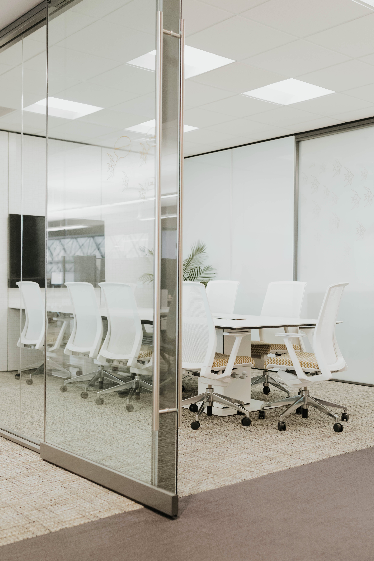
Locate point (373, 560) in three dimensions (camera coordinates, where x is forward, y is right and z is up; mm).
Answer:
(2266, 730, -1099)

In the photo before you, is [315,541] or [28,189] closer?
[315,541]

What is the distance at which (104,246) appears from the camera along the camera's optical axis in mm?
3167

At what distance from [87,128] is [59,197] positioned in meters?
0.49

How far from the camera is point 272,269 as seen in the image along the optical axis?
24.6 feet

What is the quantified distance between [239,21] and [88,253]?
7.16ft

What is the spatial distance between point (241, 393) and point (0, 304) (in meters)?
2.11

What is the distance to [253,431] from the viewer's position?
4.35m

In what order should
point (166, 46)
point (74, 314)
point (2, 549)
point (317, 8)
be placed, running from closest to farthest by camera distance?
point (2, 549)
point (166, 46)
point (74, 314)
point (317, 8)

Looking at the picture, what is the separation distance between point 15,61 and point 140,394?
2.70 m

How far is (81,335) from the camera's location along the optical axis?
3334mm

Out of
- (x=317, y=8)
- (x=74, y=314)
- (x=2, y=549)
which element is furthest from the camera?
(x=317, y=8)

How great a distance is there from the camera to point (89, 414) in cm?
322

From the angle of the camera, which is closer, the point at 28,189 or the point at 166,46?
the point at 166,46

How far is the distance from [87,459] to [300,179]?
5023mm

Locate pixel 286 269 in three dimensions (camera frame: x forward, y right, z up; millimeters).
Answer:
(7310, 1242, 132)

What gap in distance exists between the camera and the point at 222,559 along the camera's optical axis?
2.26 metres

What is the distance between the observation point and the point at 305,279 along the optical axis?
7.15 metres

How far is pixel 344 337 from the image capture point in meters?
6.65

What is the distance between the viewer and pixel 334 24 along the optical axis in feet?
14.0

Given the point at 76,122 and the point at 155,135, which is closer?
the point at 155,135

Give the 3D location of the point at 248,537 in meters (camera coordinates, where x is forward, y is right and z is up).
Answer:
(2.46, 0.26, -1.09)

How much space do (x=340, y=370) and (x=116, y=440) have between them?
2.18 metres
